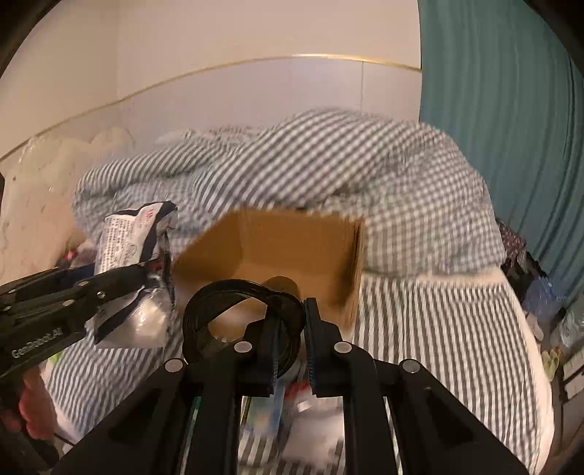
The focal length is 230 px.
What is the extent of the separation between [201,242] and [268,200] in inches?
6.14

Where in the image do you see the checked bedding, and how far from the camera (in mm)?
(438,322), 362 mm

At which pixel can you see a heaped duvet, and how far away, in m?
(328, 157), 0.398 m

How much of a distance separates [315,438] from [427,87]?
4.782 ft

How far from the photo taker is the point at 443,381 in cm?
26.7

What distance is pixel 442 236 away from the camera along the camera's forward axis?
40.3cm

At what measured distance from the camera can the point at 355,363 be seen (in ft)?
0.24

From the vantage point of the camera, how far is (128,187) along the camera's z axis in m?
0.52

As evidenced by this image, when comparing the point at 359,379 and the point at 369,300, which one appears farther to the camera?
the point at 369,300

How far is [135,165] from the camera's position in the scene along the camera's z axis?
1.585ft

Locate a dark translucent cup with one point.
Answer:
[237,318]

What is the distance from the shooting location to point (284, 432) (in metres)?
0.23

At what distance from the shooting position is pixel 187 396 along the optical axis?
63mm

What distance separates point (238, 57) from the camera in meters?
0.90

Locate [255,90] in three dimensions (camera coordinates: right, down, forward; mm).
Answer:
(-202, -854, 1016)

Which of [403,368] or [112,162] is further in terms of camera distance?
[112,162]

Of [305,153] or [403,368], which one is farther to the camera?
[305,153]

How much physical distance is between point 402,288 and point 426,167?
270 millimetres

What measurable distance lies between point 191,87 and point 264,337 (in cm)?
149.5

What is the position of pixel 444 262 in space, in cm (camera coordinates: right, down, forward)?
(34.6, 3.8, 42.5)
